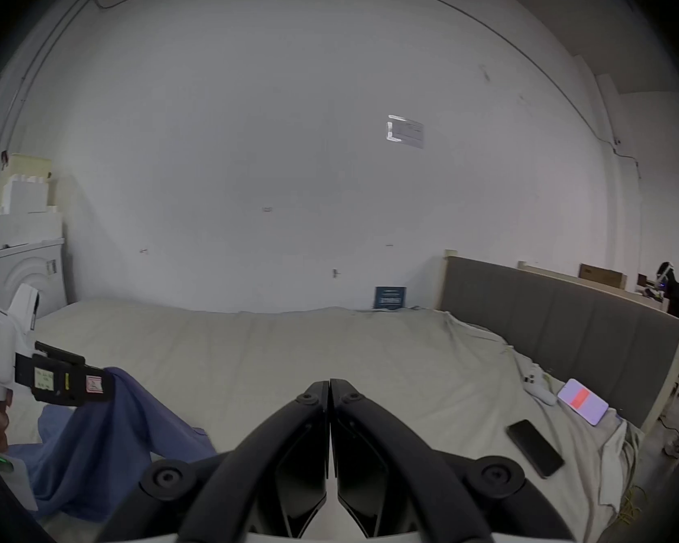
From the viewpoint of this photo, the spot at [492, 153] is 121.5 centimetres away.
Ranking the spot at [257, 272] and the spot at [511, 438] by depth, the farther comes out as the spot at [257, 272].
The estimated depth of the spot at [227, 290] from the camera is 98.9 centimetres.
